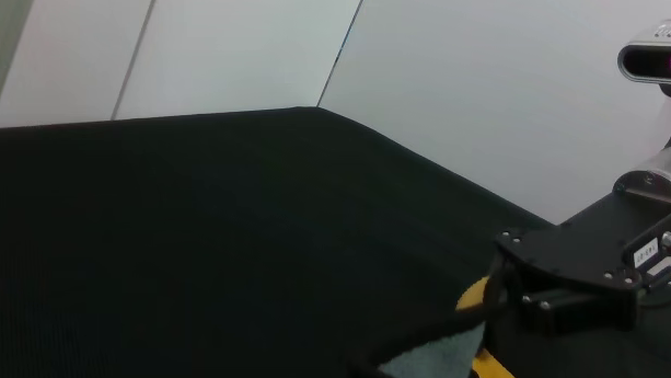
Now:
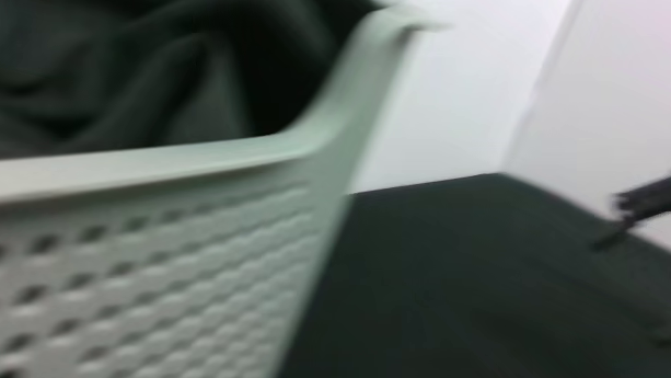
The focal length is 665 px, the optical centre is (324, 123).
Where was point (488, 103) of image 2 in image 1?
[304, 31]
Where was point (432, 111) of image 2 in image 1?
[241, 33]
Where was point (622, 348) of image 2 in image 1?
[408, 272]
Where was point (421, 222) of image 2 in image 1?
[222, 150]
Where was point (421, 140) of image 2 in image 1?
[229, 65]
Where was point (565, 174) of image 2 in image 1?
[378, 108]
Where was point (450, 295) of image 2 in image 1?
[237, 222]
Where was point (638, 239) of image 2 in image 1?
[442, 172]
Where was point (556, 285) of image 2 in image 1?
[353, 212]
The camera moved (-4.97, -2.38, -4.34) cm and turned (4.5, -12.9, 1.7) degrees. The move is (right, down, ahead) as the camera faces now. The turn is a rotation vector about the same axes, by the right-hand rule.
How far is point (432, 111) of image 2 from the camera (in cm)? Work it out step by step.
Same point in image 1: (241, 33)
Lens distortion: small
Corrected for the turn = (241, 33) rotated by (-4.5, 12.9, -1.7) degrees = (390, 86)
Disparity in x = 390 - 432 = -42 px
Pixels from centre = 390 - 324 = 66 px
Depth = (focal length * move right - pixels from centre * move ahead) / disparity = (665 * (-4.97) - 66 * (-4.34)) / (-42) = (-3305.05 - (-286.44)) / (-42) = -3018.61 / (-42) = 71.9 cm
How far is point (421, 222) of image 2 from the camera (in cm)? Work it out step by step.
Same point in image 1: (222, 150)
Lens distortion: small
Corrected for the turn = (222, 150) rotated by (-4.5, 12.9, -1.7) degrees = (374, 203)
Disparity in x = 374 - 421 = -47 px
Pixels from centre = 374 - 324 = 50 px
Depth = (focal length * move right - pixels from centre * move ahead) / disparity = (665 * (-4.97) - 50 * (-4.34)) / (-47) = (-3305.05 - (-217)) / (-47) = -3088.05 / (-47) = 65.7 cm
